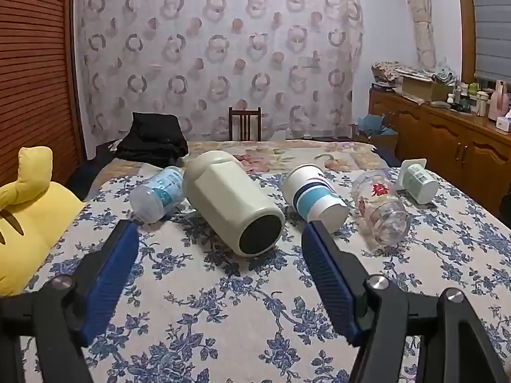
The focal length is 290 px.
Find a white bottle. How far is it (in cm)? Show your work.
Location: (152, 199)
Edges: (149, 179), (169, 211)
Apparent span = sqrt((169 - 149)**2 + (211 - 179)**2) = 38 px
True span ~ 5.0 cm
Distance from the camera = focal length * true span / apparent span = 290 * 5.0 / 38 = 38.2 cm
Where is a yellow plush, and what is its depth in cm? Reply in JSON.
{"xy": [8, 235], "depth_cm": 45.3}
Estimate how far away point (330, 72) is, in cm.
204.8
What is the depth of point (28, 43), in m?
0.800
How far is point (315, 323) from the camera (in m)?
0.207
